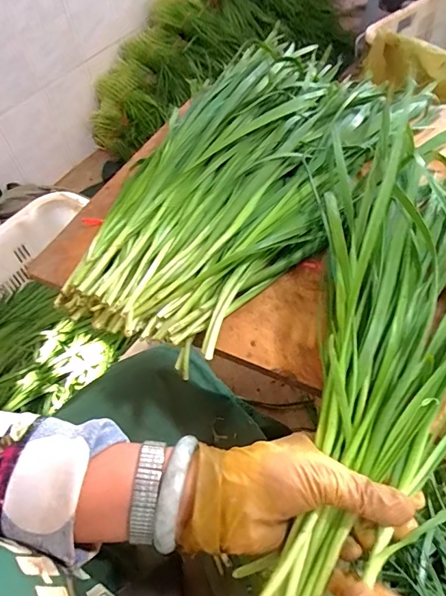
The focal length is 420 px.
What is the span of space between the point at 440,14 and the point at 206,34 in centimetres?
79.3

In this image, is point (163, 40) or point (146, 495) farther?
point (163, 40)

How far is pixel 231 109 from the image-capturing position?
478 millimetres

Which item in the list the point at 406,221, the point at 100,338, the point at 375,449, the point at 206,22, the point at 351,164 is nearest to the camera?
the point at 375,449

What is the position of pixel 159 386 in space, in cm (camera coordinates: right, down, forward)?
(-7.3, 10.0, 47.9)

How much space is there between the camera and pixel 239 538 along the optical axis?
0.251m

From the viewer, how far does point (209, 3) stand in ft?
5.000

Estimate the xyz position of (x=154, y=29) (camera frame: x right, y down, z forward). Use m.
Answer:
(-0.224, -0.883, 1.382)

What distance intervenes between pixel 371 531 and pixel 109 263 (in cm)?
29.4

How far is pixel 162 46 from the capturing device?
1381 millimetres

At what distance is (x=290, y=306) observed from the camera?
1.274 ft

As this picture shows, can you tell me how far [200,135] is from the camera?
45.7 cm

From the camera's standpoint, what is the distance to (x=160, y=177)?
0.434m

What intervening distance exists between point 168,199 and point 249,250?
0.333 feet

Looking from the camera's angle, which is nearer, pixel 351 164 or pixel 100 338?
pixel 351 164

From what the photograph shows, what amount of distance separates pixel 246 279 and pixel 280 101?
0.822ft

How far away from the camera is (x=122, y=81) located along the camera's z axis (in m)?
1.378

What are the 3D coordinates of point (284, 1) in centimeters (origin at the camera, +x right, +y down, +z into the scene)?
(22.9, -110.7, 156.8)

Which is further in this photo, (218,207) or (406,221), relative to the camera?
(218,207)

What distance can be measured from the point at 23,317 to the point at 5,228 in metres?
0.187

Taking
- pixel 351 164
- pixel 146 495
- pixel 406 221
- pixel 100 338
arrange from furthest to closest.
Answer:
pixel 100 338 → pixel 351 164 → pixel 406 221 → pixel 146 495

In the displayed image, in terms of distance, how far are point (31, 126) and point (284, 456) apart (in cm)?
142.8

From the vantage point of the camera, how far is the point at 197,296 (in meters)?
0.374
